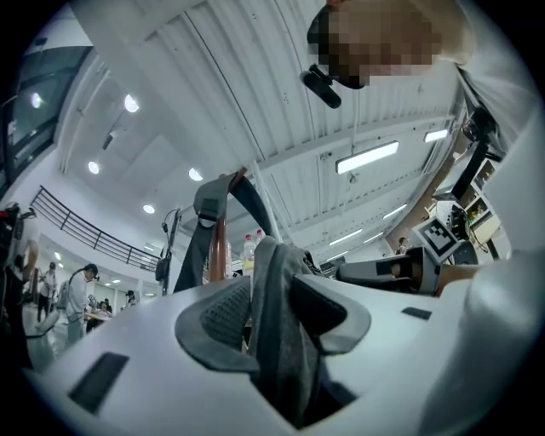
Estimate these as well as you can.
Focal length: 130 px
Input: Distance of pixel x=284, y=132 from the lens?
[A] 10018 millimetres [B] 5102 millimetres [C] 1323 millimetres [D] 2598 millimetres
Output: C
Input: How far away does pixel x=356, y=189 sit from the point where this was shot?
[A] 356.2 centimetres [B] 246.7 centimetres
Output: B
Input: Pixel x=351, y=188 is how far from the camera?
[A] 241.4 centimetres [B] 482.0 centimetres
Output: A
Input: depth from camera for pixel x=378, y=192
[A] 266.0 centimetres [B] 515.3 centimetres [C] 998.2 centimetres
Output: A
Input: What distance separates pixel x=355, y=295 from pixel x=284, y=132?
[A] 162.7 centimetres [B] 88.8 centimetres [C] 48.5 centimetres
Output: A
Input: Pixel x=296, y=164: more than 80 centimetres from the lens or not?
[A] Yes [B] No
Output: A
